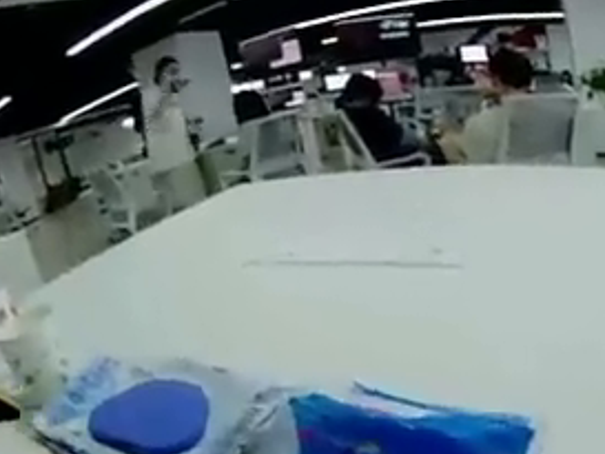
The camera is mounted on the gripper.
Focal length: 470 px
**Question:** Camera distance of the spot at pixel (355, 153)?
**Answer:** 2.51 metres.

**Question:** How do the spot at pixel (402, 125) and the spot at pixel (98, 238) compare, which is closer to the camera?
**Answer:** The spot at pixel (402, 125).

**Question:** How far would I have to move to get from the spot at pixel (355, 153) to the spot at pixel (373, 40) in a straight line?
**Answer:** 1.34 metres.

